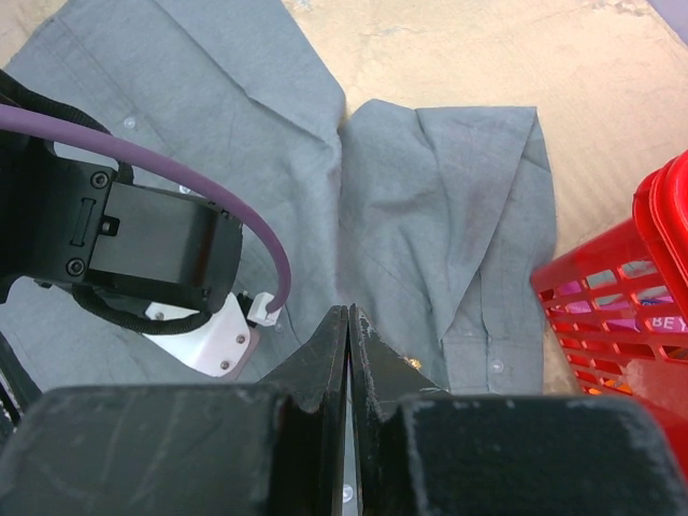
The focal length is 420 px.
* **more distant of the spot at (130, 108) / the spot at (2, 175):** spot at (130, 108)
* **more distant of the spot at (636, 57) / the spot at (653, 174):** spot at (636, 57)
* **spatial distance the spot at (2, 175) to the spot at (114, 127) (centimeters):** 31.2
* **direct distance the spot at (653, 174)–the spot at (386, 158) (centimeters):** 24.1
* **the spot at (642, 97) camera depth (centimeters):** 41.4
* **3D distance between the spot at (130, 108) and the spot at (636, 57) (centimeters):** 51.1
